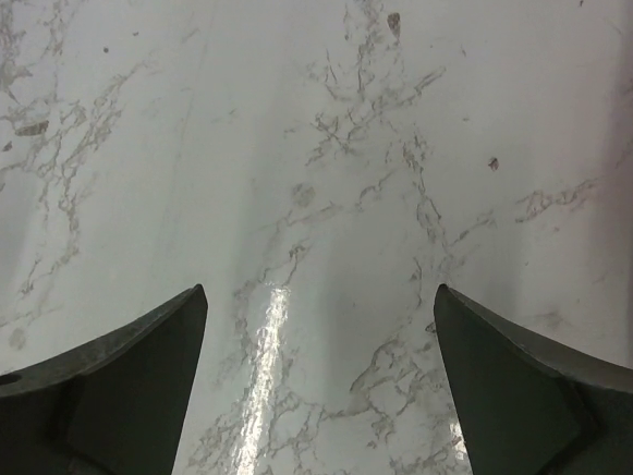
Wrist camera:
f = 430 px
Prompt: Which one's nearer, point x=226, y=143 or point x=516, y=136?
Response: Point x=516, y=136

Prompt: At what distance from the camera does point x=624, y=142 appear?
Response: 7.6 inches

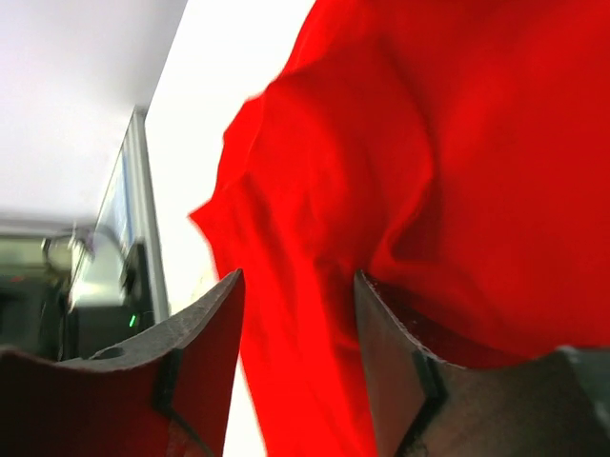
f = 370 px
Prompt: Which one's nearer, point x=86, y=15 or point x=213, y=181?
Response: Point x=213, y=181

Prompt: At what distance from the camera does point x=547, y=60 appear?
Response: 3.9 inches

